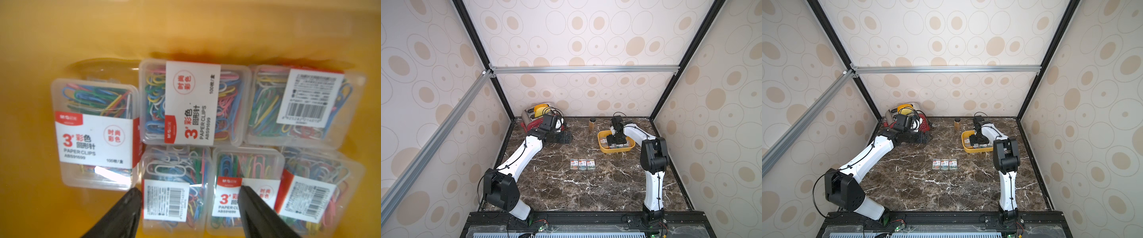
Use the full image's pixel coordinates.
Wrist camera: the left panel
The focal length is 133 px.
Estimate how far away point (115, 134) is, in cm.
8.6
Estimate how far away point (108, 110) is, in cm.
8.4
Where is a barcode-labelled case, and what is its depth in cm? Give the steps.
Pixel: (165, 202)
Edge pixels: (142, 191), (207, 191)
Size in pixels = 207 − 142 = 65 px
Physical size ≈ 4.6 cm
Distance from the camera = focal length × physical size ÷ size in pixels = 133 × 4.6 ÷ 65 = 9.4 cm
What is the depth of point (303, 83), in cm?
8.0
